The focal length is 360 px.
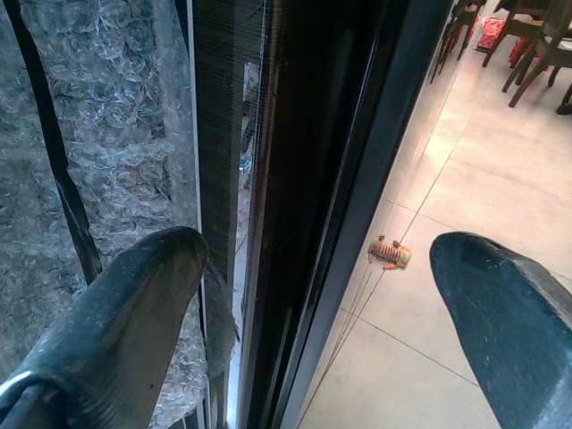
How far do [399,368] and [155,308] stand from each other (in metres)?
0.93

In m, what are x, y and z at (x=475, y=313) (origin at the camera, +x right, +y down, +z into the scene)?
(0.042, 0.023, 0.079)

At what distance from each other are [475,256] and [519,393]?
0.090ft

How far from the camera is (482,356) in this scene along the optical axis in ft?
0.25

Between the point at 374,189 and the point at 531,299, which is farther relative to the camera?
the point at 374,189

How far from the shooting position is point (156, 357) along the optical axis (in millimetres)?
70

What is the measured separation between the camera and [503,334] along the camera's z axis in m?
0.07

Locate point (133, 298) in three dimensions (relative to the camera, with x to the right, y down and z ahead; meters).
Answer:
(-0.027, 0.016, 0.064)

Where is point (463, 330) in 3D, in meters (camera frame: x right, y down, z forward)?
(0.042, 0.028, 0.084)

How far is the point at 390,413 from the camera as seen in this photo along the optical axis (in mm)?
802

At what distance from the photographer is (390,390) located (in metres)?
0.83

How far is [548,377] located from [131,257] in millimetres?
78

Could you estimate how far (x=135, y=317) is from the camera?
2.46 inches

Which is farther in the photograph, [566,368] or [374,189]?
[374,189]

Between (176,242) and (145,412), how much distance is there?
3.5cm

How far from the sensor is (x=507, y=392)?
6.8 centimetres

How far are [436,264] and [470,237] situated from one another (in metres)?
0.01

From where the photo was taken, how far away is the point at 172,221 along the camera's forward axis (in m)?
0.14

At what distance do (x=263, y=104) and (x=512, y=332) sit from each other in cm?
8.1

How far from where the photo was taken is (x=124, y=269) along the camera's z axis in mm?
69
